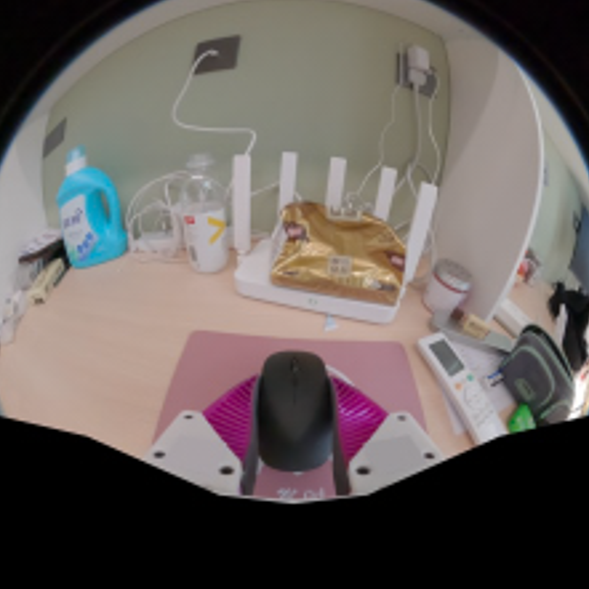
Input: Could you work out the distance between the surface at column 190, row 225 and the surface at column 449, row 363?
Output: approximately 38.1 cm
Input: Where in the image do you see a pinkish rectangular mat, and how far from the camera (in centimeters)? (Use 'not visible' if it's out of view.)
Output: column 230, row 358, 23.7 cm
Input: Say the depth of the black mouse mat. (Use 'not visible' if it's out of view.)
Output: not visible
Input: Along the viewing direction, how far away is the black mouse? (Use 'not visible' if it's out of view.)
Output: approximately 12.5 cm
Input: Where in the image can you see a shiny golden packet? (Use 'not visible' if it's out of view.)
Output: column 339, row 246
